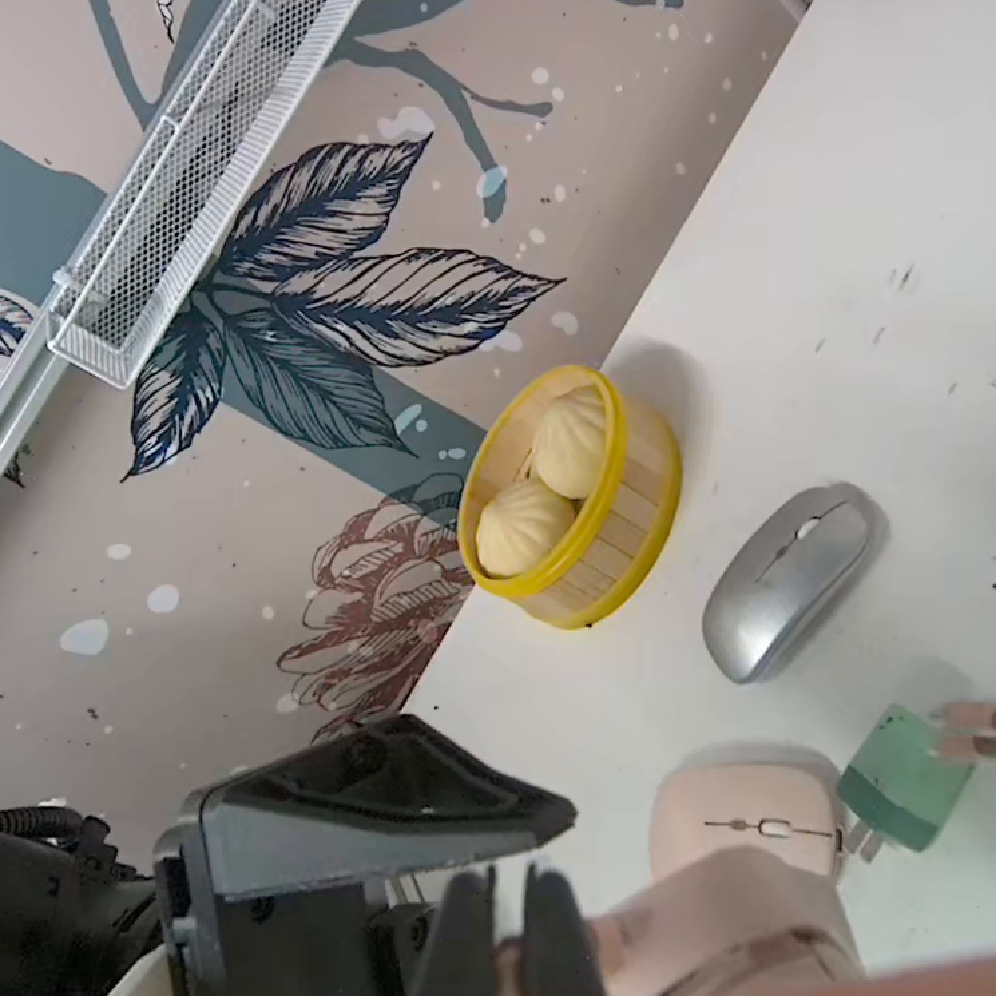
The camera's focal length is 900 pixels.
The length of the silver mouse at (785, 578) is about 11.6 centimeters.
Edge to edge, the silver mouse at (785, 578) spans 5.2 centimeters.
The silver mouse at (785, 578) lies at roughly 47.7 centimeters from the camera.
